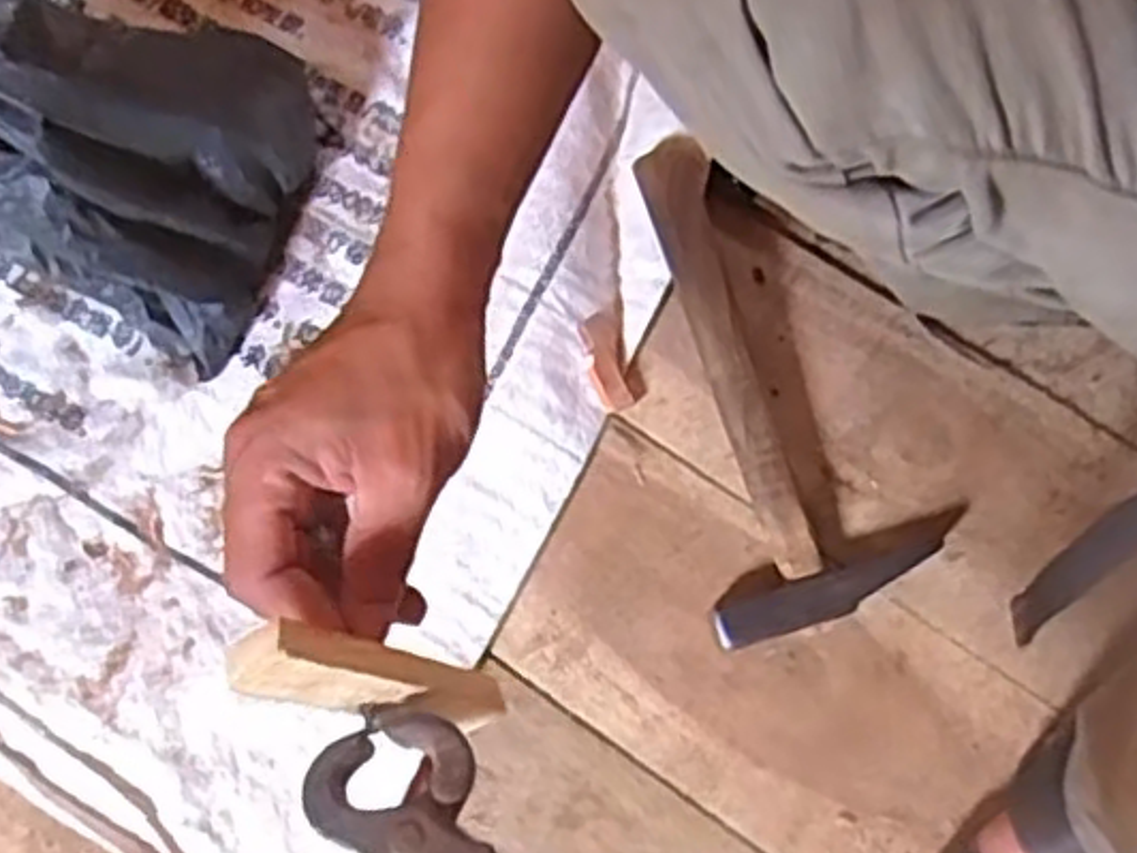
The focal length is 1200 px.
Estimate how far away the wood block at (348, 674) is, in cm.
36.4
